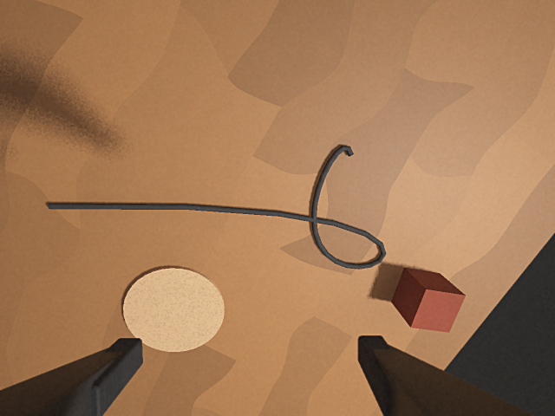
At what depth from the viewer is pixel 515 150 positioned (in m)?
0.29

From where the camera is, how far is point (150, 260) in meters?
0.28

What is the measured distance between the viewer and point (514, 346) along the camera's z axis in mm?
1461

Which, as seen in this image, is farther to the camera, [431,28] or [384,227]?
[384,227]

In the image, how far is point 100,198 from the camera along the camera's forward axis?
0.26 meters

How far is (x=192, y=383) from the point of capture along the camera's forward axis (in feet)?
1.07

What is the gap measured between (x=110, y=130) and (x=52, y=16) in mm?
79

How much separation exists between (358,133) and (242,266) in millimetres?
152

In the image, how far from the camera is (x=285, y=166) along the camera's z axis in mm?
270

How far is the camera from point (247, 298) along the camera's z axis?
0.30m

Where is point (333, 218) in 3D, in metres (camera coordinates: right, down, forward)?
(0.049, 0.010, 0.289)

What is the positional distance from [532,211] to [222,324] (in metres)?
0.31

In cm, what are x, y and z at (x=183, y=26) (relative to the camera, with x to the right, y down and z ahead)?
(-6.6, -12.7, 23.0)

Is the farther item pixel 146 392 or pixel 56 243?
pixel 146 392

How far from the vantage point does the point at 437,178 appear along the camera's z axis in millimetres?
289

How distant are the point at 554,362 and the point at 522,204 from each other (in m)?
1.76

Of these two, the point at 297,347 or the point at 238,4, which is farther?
the point at 297,347
